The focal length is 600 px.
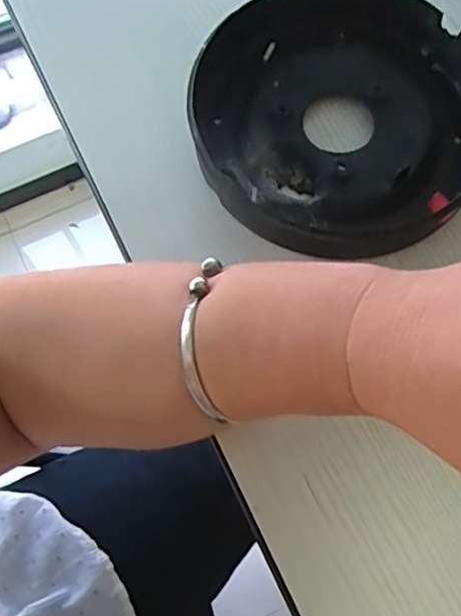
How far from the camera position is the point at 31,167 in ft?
3.622

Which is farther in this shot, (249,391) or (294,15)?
(294,15)

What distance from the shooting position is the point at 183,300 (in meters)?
0.225

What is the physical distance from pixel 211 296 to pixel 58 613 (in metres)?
0.343

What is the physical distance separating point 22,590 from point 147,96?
0.855 metres

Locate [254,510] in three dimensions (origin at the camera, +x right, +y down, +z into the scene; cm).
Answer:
(1.1, 8.9, 26.6)

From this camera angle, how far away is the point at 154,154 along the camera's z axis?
47.57 inches

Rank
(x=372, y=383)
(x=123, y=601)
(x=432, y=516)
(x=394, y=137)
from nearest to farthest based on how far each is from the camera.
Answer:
1. (x=372, y=383)
2. (x=432, y=516)
3. (x=394, y=137)
4. (x=123, y=601)

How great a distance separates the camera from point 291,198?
1.018 feet

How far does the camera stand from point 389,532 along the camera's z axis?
0.262 metres

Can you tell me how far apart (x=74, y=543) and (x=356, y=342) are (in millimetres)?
358

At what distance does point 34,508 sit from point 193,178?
94.7 cm

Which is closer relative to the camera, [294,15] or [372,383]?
[372,383]

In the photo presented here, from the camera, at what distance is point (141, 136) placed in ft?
3.795

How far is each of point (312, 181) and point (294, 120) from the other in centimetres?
3.6

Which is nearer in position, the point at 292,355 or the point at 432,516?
the point at 292,355

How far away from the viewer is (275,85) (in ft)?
1.066

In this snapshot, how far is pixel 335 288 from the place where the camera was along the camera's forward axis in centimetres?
19.7

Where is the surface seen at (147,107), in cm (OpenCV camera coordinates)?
(-15.0, -36.3, 109.9)

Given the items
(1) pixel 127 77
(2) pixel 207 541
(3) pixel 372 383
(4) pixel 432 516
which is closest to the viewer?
(3) pixel 372 383

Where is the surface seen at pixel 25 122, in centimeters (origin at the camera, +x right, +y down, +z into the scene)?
(-36.6, -33.1, 108.7)

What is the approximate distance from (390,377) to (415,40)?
24.9cm

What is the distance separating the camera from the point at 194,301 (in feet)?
0.736
